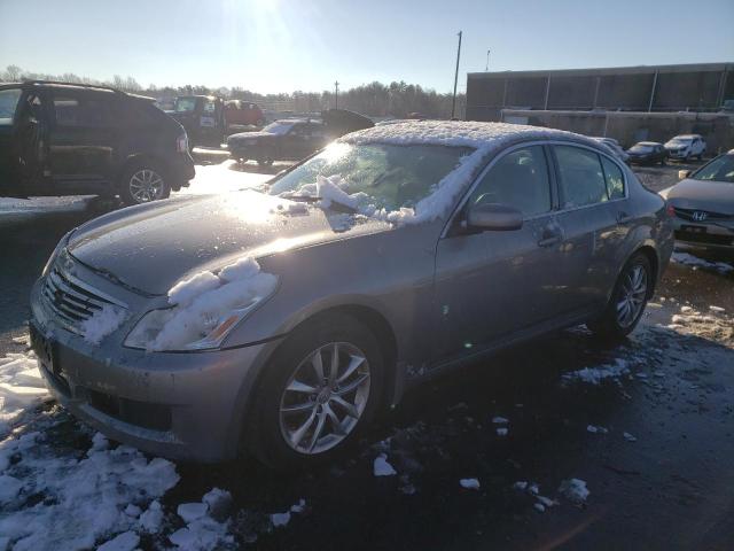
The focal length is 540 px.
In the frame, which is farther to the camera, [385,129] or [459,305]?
[385,129]

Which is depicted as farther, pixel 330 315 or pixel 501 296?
pixel 501 296

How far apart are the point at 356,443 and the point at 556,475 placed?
3.39 ft

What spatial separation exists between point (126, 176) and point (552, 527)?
7667 millimetres

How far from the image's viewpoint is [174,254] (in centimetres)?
262

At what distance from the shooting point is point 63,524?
2182 millimetres

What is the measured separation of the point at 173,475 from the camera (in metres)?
2.54

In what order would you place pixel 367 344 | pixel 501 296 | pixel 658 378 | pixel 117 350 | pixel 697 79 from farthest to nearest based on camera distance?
pixel 697 79 > pixel 658 378 > pixel 501 296 > pixel 367 344 > pixel 117 350

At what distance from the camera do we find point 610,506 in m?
2.56

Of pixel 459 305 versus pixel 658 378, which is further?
pixel 658 378

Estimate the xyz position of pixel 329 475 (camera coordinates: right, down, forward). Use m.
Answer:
(-0.18, 0.98, 2.65)

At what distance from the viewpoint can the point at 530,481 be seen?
2.70 metres

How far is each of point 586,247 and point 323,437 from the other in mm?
2353

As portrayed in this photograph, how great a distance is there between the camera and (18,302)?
15.1 feet

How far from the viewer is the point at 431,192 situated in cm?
319

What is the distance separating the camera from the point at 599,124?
142 feet

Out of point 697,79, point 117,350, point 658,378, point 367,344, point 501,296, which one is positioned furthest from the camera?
point 697,79

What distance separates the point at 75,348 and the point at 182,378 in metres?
0.56

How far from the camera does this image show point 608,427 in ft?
10.7

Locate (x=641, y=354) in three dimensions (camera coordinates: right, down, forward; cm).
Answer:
(222, 63, 439)

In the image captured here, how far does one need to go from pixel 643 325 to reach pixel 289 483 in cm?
389

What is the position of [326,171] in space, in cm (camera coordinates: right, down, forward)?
(-29, -74, 388)

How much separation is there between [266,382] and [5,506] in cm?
118
